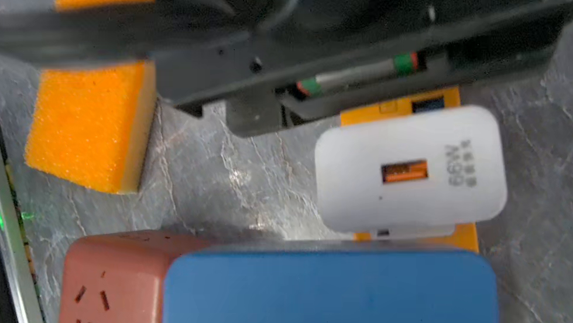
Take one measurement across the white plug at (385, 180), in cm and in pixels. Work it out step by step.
Physical span ≈ 5.0 cm
Endpoints: (317, 191), (503, 163)
Span in pixels = √((503 − 317)² + (191 − 163)²) = 188 px
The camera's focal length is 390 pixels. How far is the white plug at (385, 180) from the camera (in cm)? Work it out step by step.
Depth = focal length × physical span ÷ span in pixels = 390 × 5.0 ÷ 188 = 10.4 cm
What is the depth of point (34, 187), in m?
0.256
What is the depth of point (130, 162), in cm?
21.8
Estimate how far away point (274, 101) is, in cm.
11.4
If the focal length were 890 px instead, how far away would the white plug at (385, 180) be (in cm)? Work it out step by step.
Depth = focal length × physical span ÷ span in pixels = 890 × 5.0 ÷ 188 = 23.7 cm
